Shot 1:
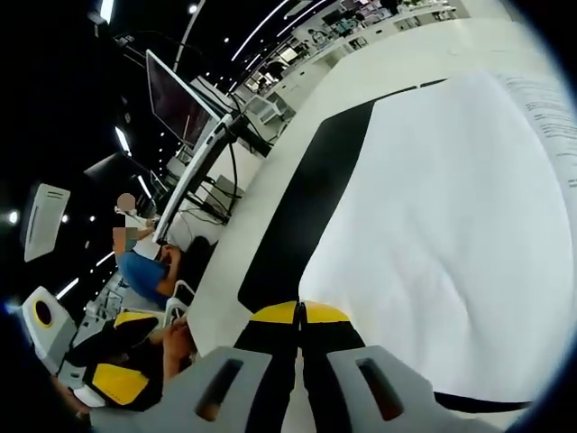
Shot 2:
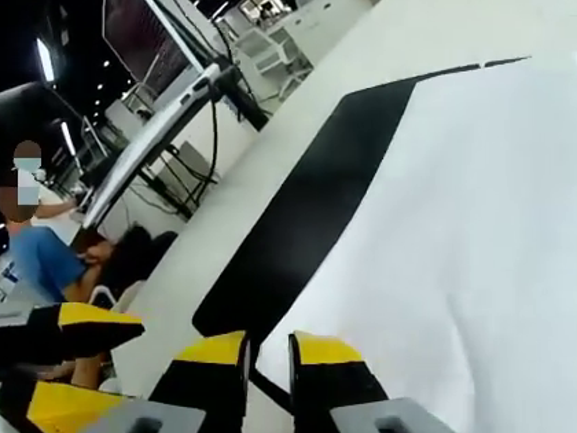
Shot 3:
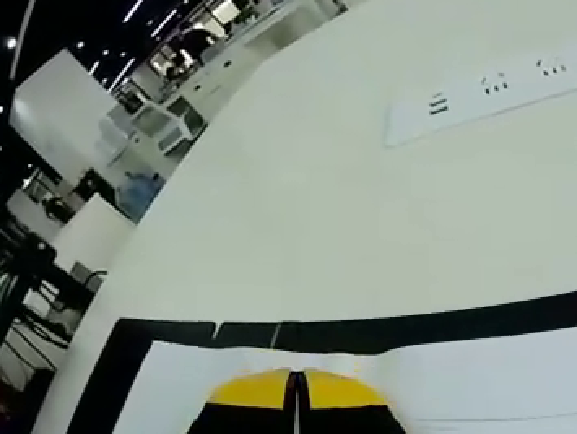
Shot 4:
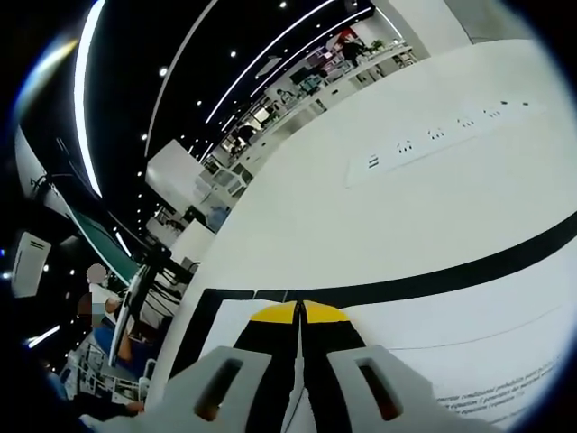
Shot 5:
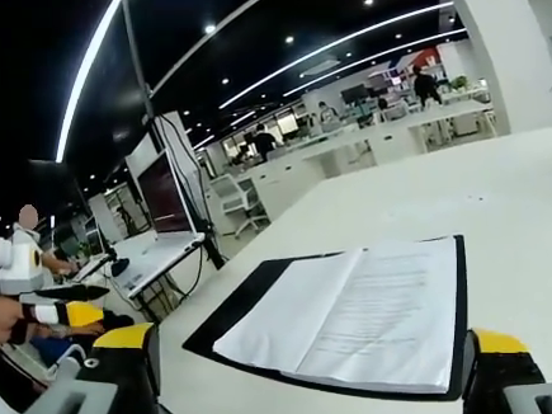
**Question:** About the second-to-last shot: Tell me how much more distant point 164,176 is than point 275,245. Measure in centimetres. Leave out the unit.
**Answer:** 325.7

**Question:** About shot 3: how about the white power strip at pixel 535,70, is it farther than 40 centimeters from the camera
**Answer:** no

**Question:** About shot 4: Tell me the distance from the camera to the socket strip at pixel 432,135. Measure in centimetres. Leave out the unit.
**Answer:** 15.4

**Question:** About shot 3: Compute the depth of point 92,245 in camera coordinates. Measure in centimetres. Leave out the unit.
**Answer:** 162.4

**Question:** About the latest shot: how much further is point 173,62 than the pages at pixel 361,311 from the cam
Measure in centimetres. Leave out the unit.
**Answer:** 295.9

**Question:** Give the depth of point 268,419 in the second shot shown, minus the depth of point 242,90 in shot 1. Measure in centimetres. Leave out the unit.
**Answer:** -412.6

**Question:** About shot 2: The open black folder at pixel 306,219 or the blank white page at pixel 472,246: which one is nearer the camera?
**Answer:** blank white page

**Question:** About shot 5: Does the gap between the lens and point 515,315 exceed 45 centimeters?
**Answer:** no

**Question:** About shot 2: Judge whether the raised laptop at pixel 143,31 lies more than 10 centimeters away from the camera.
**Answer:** yes

